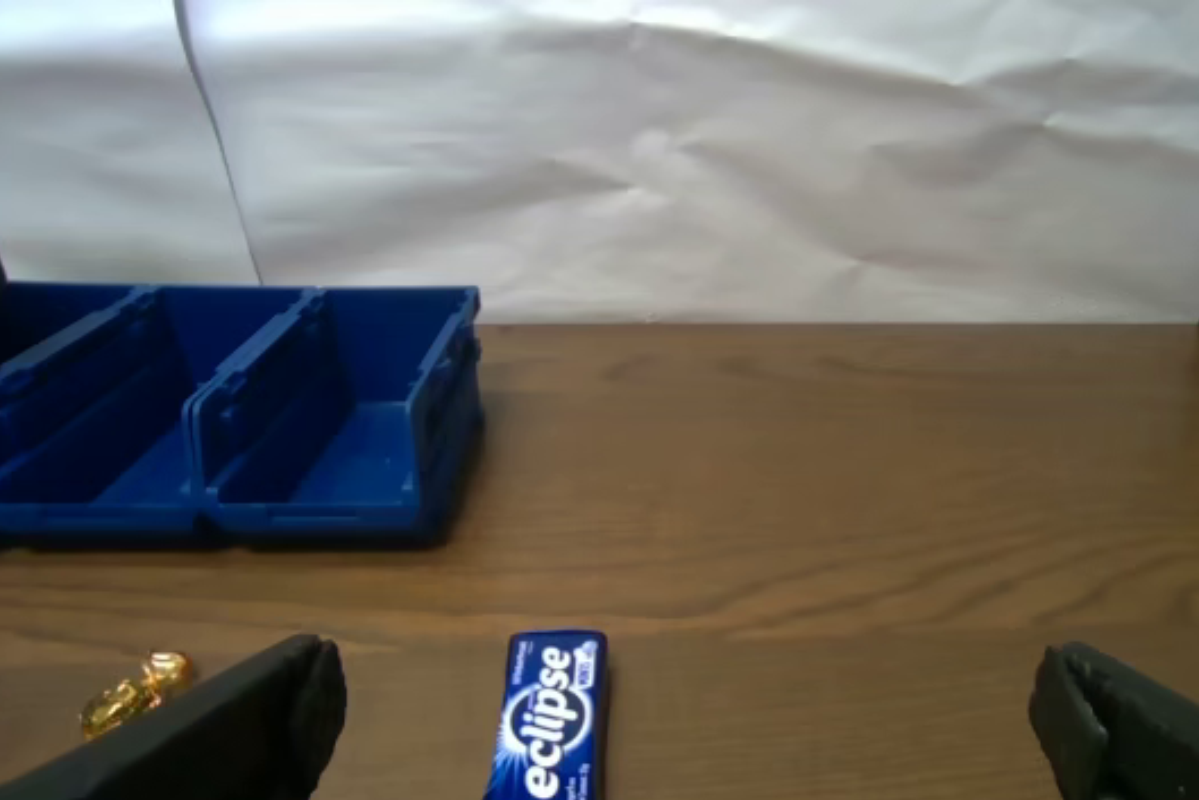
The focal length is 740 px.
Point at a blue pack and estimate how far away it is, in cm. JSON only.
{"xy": [551, 721], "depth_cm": 25.8}
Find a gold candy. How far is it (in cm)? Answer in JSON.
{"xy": [168, 671], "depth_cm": 28.5}
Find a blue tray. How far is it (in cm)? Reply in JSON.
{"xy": [254, 409], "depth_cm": 36.6}
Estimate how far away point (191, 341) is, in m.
0.461
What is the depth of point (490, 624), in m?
0.327
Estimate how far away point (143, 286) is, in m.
0.439
